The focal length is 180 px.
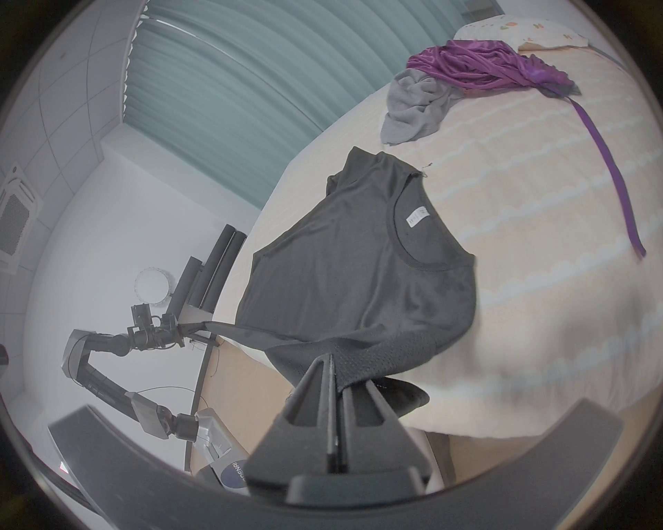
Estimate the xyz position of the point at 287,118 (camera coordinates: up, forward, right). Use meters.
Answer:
(1.366, 1.358, -0.405)

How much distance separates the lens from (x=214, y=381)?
1.645m

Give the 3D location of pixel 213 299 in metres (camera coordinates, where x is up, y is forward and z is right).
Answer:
(-0.433, 1.978, -1.476)

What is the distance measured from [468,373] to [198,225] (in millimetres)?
2712

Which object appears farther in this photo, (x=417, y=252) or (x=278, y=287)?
(x=278, y=287)

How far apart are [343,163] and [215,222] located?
90.15 inches

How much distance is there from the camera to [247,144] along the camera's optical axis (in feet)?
5.395

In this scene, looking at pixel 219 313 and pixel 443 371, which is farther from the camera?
pixel 219 313

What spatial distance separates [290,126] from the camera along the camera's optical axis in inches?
56.37

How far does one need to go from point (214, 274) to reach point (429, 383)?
247.3 cm

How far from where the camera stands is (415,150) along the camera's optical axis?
0.970 ft

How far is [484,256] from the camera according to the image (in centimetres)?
14.6

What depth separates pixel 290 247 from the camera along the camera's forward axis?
18.03 inches

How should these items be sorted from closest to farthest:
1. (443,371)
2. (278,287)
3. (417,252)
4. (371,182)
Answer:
(443,371)
(417,252)
(371,182)
(278,287)

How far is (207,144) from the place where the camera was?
1606 millimetres

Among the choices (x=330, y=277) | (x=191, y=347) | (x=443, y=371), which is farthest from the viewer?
(x=191, y=347)

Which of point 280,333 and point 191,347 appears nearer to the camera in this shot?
point 280,333

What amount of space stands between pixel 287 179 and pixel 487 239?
1.123 m

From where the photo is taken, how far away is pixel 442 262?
0.171 m

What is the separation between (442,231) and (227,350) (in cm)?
232.4

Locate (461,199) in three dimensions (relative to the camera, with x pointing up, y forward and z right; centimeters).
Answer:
(8.4, 19.0, 16.7)

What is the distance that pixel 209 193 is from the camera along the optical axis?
6.606ft

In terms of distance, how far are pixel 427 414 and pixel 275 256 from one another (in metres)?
0.490
